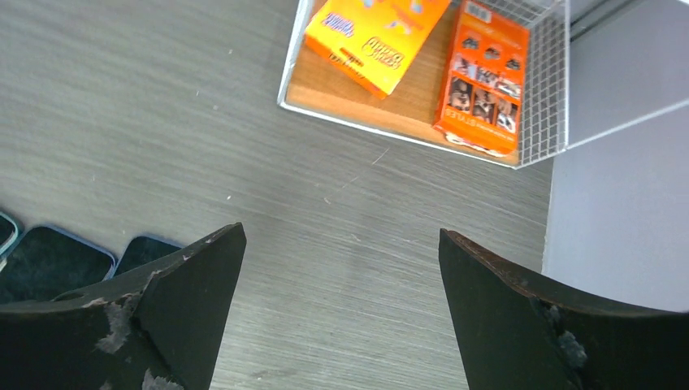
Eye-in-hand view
If the hand keeps moving straight where it points, how far until the fingertips are level with the phone at [56, 264]?
A) 3.0 cm
B) 5.1 cm
B) 5.1 cm
What's the horizontal offset of the phone at [56, 264] from the tool tip in this view?
A) right: 22.8 cm
B) left: 22.8 cm
B) left: 22.8 cm
